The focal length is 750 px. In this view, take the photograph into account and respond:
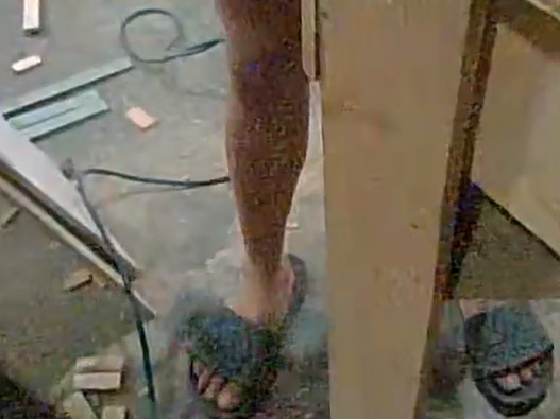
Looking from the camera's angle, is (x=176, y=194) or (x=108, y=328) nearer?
(x=108, y=328)

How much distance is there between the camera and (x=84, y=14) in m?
1.656

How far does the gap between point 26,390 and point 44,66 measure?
2.375ft

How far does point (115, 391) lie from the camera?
104.4cm

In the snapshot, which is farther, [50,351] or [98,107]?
[98,107]

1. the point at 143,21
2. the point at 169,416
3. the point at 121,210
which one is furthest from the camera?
the point at 143,21

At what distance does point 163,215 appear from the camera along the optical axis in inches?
49.10

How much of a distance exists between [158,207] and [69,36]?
1.812 feet

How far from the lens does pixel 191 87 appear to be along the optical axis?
1.476 metres

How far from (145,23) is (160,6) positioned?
0.455 ft

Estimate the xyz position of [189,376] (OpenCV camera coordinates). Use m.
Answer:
(-0.124, 0.228, 1.031)

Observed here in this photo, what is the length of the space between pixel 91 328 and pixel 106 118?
1.550ft

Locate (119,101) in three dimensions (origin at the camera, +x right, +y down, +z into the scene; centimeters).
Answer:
(-30.7, -20.7, 143.7)

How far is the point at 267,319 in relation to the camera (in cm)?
104.0

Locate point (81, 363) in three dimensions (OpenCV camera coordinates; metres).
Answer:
(-0.285, 0.221, 1.081)

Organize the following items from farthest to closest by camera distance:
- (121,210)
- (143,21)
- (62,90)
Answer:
(143,21) → (62,90) → (121,210)

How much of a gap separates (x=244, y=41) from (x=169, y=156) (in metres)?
0.799

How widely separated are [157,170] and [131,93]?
0.159 m

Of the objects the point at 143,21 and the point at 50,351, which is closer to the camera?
the point at 50,351

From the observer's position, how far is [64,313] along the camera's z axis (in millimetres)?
1137

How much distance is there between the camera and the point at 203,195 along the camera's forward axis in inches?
50.68

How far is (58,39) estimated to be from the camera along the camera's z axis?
1.587 metres

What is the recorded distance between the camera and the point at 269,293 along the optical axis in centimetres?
104.9
